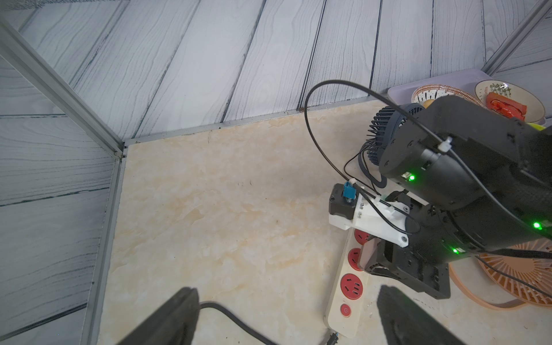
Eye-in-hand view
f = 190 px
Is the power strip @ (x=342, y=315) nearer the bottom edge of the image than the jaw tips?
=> Yes.
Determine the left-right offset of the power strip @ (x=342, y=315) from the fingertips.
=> Right: 3.6 inches.
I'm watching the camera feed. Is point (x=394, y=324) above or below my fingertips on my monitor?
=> Below.
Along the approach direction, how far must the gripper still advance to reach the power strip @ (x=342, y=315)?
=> 4.7 inches.
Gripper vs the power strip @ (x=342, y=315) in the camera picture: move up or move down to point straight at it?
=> Down.
